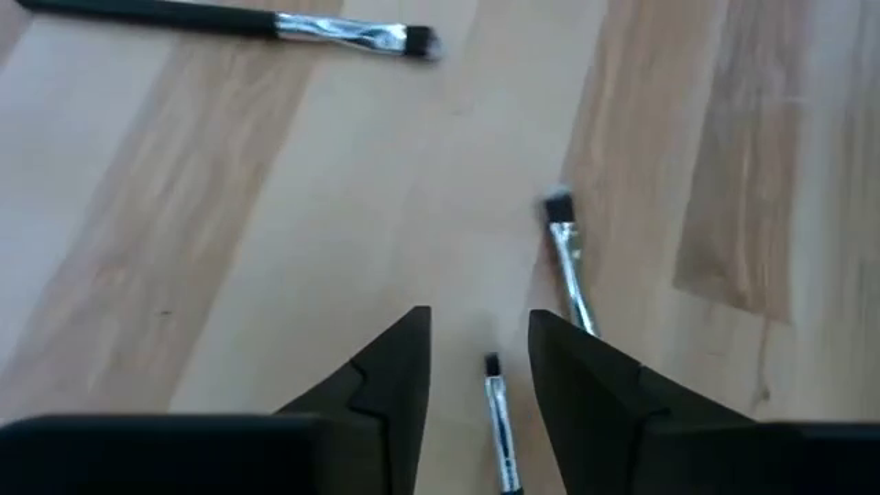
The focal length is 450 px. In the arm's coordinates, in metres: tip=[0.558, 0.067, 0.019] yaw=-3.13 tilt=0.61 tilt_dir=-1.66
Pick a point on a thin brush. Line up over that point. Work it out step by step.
Thin brush: at (497, 391)
Spot straight below the gripper: (468, 332)
Gap right in the picture ≈ 0.008 m
Gap up in the picture ≈ -0.016 m
Picture right, in the arm's axes = (cos(yaw), sin(yaw)) = (cos(-3.13), sin(-3.13)) = (-1.000, -0.012)
Picture up, in the arm's axes = (-sin(yaw), cos(yaw)) = (0.012, -1.000)
Move = gap right × picture right + gap up × picture up = 0.008 × (-1.000, -0.012) + (-0.016) × (0.012, -1.000) = (-0.008, 0.016) m
Goal = tip + move = (0.558, 0.067) + (-0.008, 0.016) = (0.550, 0.083) m
Distance to move = √((-0.008)² + 0.016²) = 0.018 m
Already lined up (within 0.02 m)? 0.018 < 0.02, so yes
